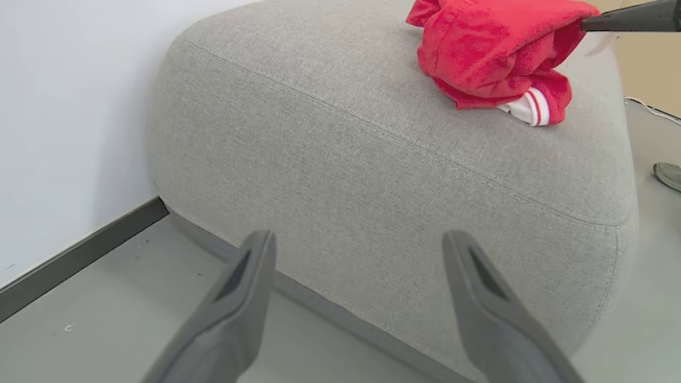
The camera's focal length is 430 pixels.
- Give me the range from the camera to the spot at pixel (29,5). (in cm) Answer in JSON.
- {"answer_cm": 36.9}
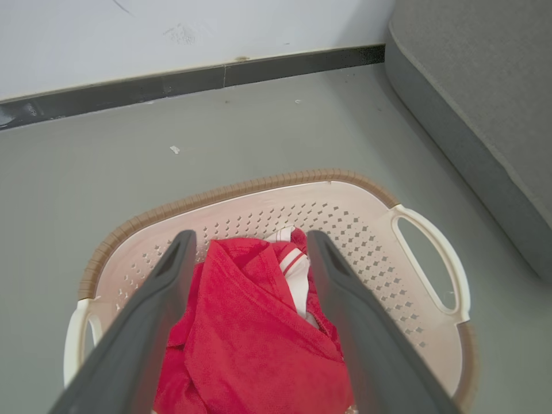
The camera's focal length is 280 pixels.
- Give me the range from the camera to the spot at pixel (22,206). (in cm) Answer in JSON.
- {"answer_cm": 32.1}
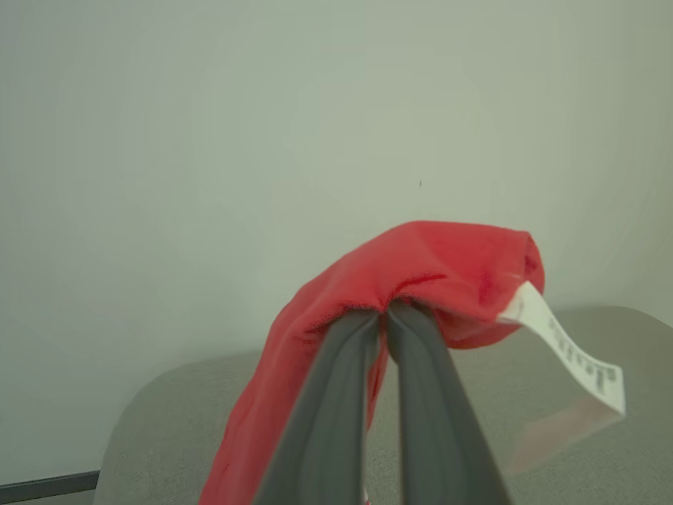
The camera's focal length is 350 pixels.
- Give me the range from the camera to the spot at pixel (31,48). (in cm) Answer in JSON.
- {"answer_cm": 30.6}
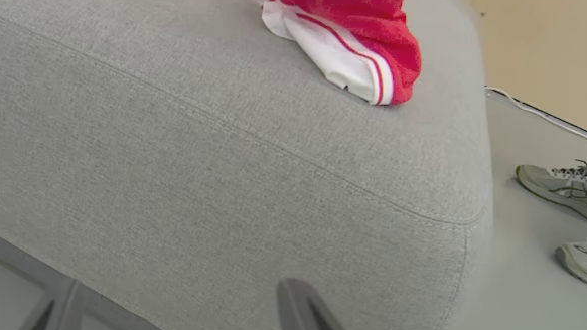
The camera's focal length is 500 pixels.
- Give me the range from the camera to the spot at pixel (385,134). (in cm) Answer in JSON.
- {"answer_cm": 40.7}
